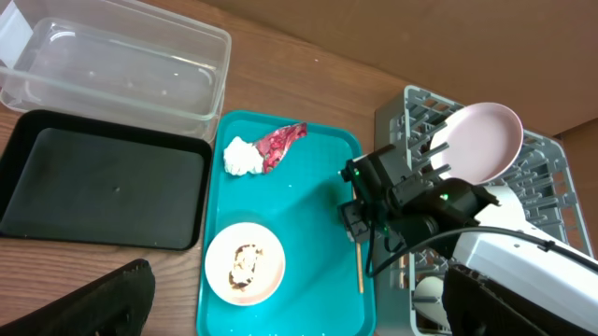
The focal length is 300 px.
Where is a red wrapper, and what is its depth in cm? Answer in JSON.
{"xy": [273, 145], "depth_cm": 55.5}
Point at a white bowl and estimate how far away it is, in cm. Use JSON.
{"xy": [244, 233], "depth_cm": 49.0}
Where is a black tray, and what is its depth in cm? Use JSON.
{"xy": [105, 180], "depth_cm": 46.8}
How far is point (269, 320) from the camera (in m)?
0.481
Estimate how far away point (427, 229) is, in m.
0.327
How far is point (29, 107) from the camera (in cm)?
45.7
